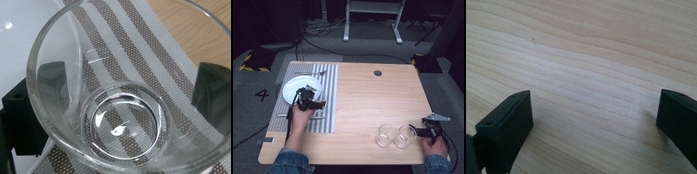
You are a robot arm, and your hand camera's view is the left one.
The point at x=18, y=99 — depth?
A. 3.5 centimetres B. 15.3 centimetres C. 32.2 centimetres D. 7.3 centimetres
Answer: D
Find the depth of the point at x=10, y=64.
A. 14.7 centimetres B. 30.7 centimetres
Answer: A
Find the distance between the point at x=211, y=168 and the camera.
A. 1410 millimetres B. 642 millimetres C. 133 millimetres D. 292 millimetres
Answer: C
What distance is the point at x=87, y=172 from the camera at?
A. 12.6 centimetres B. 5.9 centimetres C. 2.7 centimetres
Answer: A
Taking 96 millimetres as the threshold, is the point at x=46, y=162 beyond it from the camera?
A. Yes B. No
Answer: A
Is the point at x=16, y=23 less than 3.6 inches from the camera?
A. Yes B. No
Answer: B
